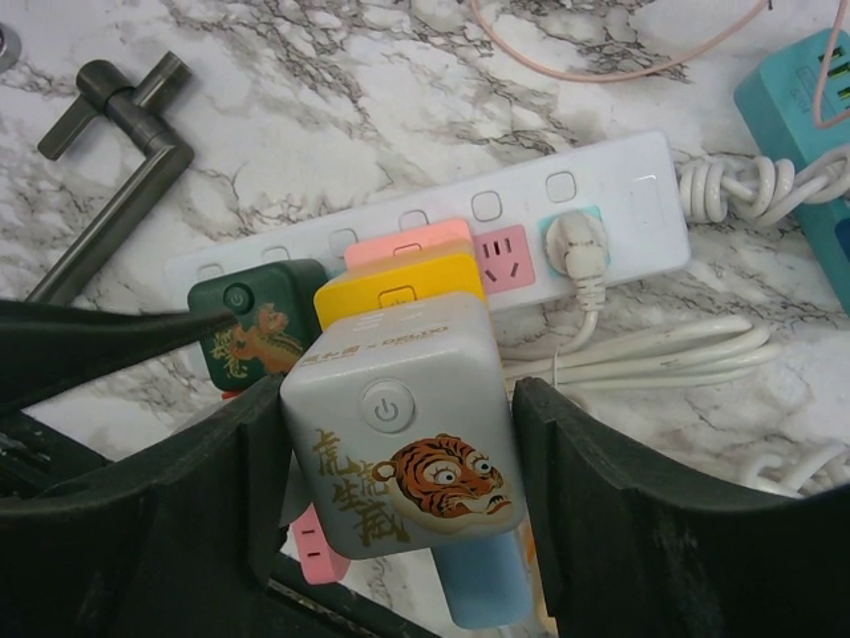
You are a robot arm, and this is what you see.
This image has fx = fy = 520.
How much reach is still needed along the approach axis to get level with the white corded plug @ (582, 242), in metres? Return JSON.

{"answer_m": 0.118}

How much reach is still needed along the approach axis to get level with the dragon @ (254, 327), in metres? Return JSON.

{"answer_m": 0.080}

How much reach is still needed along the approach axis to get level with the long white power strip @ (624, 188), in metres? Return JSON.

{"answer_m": 0.155}

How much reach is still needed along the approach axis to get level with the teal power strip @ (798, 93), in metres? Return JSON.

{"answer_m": 0.190}

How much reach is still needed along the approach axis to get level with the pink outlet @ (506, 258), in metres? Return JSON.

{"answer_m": 0.135}

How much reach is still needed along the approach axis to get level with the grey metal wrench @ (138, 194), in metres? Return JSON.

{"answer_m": 0.203}

